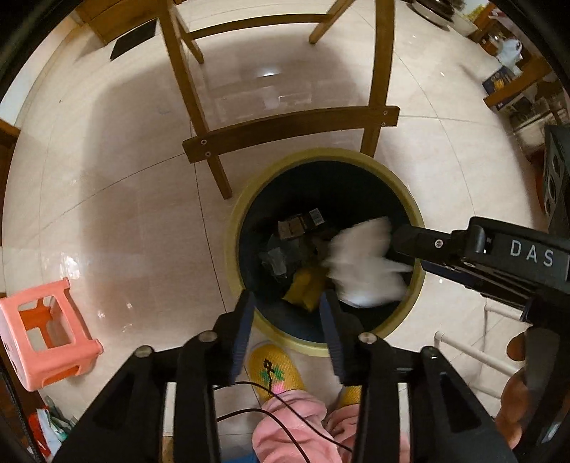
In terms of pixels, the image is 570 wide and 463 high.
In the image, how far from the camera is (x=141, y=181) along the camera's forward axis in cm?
46.0

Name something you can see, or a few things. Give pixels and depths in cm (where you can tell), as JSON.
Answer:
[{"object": "pale glossy tiled floor", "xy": [107, 199], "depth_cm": 45.3}, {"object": "pink plastic stool", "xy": [46, 335]}, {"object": "wooden chair", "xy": [285, 132], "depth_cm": 33.4}, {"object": "round yellow-rimmed bin", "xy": [242, 214]}]

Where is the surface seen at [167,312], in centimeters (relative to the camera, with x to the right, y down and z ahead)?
(-27.2, 16.6, 44.3)

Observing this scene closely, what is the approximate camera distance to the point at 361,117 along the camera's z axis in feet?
1.09

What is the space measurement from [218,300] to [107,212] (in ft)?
1.31

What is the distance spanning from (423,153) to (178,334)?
0.79 meters

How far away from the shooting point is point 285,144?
18.66 inches

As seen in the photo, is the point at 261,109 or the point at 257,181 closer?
the point at 257,181

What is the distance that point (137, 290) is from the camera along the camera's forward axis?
1.453ft

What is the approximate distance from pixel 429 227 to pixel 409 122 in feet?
1.02

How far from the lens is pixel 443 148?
49.9 centimetres

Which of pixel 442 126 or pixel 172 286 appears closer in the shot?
pixel 172 286

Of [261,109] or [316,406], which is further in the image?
[261,109]

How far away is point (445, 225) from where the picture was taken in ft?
1.58

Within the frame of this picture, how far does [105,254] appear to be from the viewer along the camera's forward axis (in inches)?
17.49

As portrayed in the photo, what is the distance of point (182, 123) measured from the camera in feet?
1.55

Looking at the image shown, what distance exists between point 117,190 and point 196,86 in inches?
14.55

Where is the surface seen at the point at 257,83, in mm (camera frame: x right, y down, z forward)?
(-76, -437, 492)
